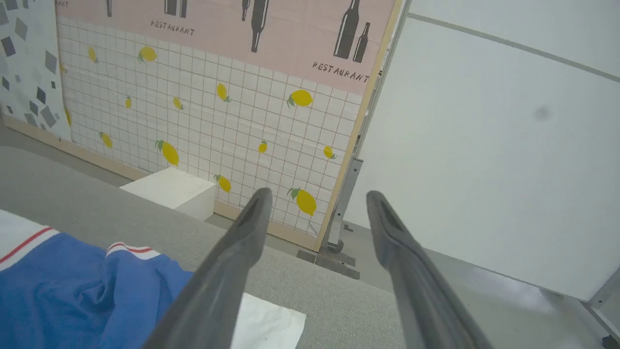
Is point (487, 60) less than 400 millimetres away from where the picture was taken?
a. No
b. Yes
a

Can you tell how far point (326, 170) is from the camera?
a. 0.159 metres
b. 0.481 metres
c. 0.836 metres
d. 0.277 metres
c

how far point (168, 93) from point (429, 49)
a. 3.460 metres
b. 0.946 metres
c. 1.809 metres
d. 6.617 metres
b

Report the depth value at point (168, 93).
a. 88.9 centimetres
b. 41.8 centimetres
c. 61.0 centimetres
a

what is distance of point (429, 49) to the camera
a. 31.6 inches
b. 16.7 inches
a

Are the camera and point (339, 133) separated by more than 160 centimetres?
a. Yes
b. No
b

